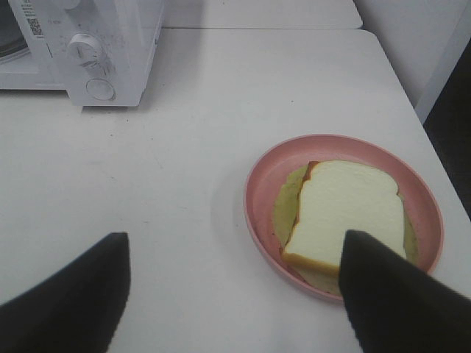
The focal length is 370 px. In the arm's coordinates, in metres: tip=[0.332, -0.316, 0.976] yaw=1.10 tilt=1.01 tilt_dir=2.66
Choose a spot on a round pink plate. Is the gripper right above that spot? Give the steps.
Round pink plate: pixel (257, 184)
Where the gripper would land: below the image
Error right in the image ≈ 0.036 m
Error up in the image ≈ 0.191 m
Image right, in the arm's axes = (cos(yaw), sin(yaw)) = (cos(1.10), sin(1.10)) = (0.454, 0.891)
Image up, in the arm's axes = (-sin(yaw), cos(yaw)) = (-0.891, 0.454)
Move = error right × image right + error up × image up = 0.036 × (0.454, 0.891) + 0.191 × (-0.891, 0.454) = (-0.154, 0.119) m
Goal = tip + move = (0.332, -0.316) + (-0.154, 0.119) = (0.178, -0.197) m
Distance to move = √((-0.154)² + 0.119²) = 0.195 m
Lined up (within 0.02 m)? 0.195 ≥ 0.02, so no
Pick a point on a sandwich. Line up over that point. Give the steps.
Sandwich: pixel (346, 210)
Where the gripper would land: below the image
Error right in the image ≈ 0.120 m
Error up in the image ≈ 0.135 m
Image right, in the arm's axes = (cos(yaw), sin(yaw)) = (cos(1.10), sin(1.10)) = (0.454, 0.891)
Image up, in the arm's axes = (-sin(yaw), cos(yaw)) = (-0.891, 0.454)
Move = error right × image right + error up × image up = 0.120 × (0.454, 0.891) + 0.135 × (-0.891, 0.454) = (-0.066, 0.168) m
Goal = tip + move = (0.332, -0.316) + (-0.066, 0.168) = (0.266, -0.148) m
Distance to move = √((-0.066)² + 0.168²) = 0.180 m
Lined up before the move (within 0.02 m)? 0.180 ≥ 0.02, so no
